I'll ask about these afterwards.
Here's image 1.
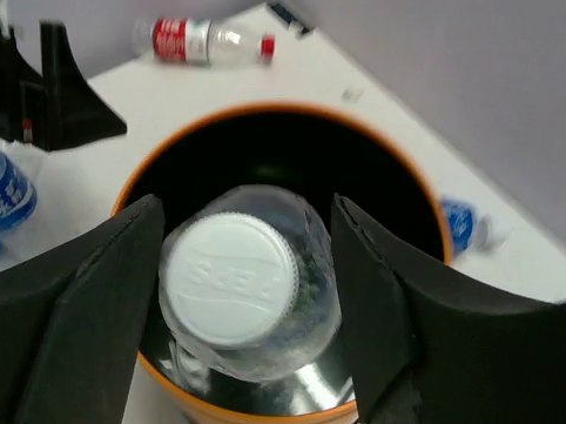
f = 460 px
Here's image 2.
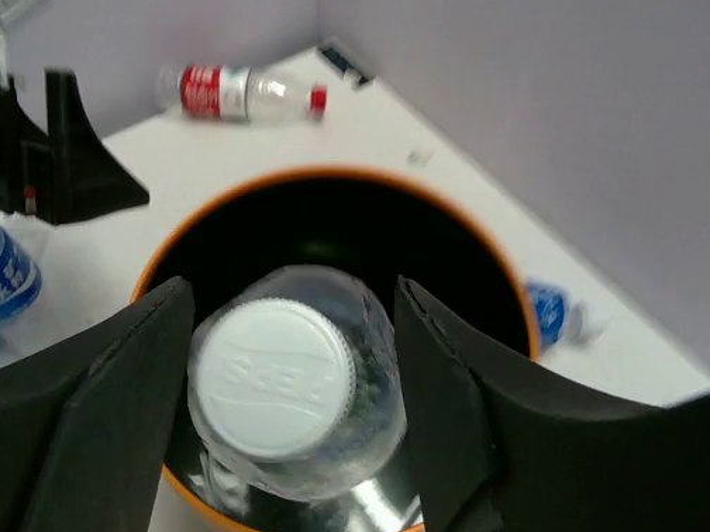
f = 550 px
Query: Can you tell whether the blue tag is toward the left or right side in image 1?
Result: Left
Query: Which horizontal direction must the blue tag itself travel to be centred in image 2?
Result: Right
